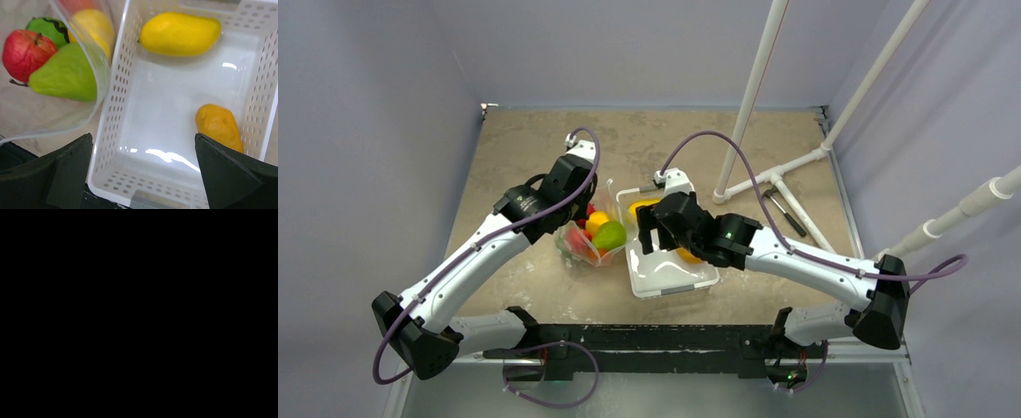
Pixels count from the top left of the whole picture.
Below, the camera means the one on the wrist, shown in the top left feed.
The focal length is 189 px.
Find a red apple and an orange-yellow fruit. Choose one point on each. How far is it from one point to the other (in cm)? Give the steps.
Red apple: at (24, 48), depth ≈ 23.0 cm
Orange-yellow fruit: at (219, 126), depth ≈ 25.1 cm
Offset in the image plane ≈ 26.7 cm
Depth offset = 25.1 - 23.0 = 2.1 cm
Distance = √(offset in the image plane² + depth offset²) = √(26.7² + 2.1²) = 26.8 cm
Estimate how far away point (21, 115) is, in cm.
37.5
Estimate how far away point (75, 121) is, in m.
0.354
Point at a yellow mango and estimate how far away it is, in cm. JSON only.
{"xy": [179, 32], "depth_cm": 26.8}
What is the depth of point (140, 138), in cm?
32.8
